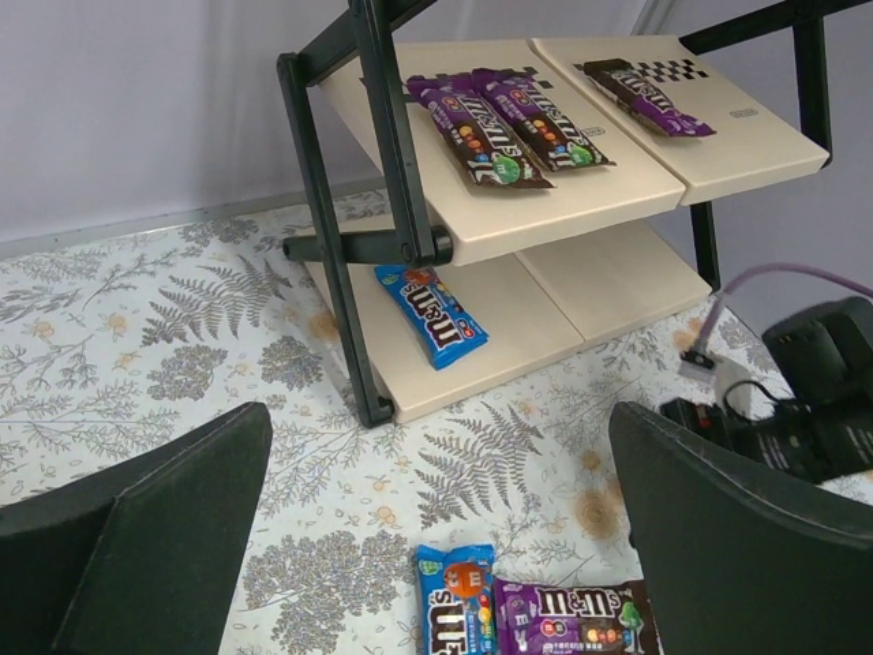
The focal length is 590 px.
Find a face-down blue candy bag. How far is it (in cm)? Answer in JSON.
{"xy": [454, 572], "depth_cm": 45.0}
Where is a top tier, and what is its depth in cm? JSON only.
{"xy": [760, 153], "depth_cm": 55.7}
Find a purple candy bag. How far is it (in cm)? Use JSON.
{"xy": [615, 75], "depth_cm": 55.4}
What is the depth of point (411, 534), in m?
0.482
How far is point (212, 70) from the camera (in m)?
0.550
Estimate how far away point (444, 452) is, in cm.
53.7
